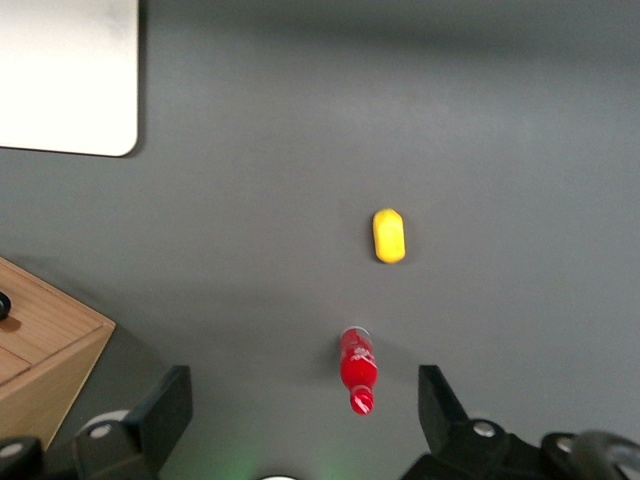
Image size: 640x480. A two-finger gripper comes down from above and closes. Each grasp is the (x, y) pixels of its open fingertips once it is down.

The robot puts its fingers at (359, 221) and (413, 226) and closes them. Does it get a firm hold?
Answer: Yes

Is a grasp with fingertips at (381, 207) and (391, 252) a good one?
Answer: No

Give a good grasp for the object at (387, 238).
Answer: [[367, 237], [407, 232]]

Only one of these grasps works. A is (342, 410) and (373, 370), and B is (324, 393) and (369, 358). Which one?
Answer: A

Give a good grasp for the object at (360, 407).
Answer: [[340, 390], [378, 384]]

